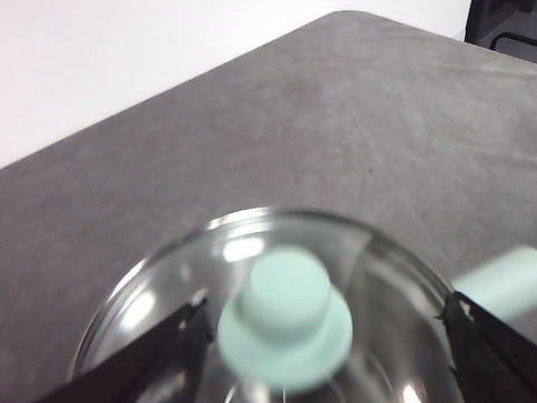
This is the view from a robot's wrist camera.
lateral gap from the fingertips to the knob seen at (285, 316): left by 16mm
fingers-to-knob seen at (285, 316) vertical offset, tool frame: down by 29mm
remaining end effector advance to the knob seen at (285, 316): 39mm
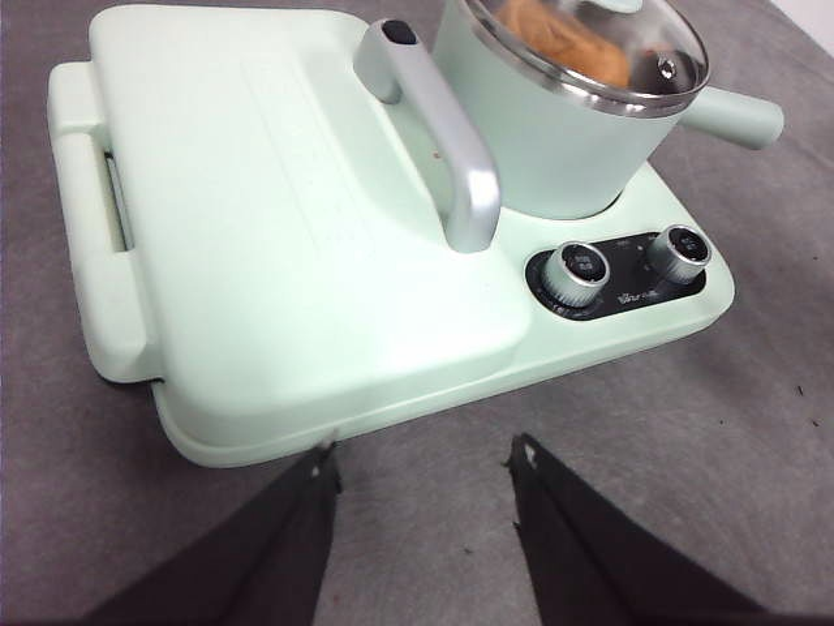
lateral gap from the fingertips to the orange-brown potato seen at (563, 37): right by 77mm
fingers-to-orange-brown potato seen at (563, 37) vertical offset, tool frame: up by 100mm
remaining end effector advance to the orange-brown potato seen at (563, 37): 271mm
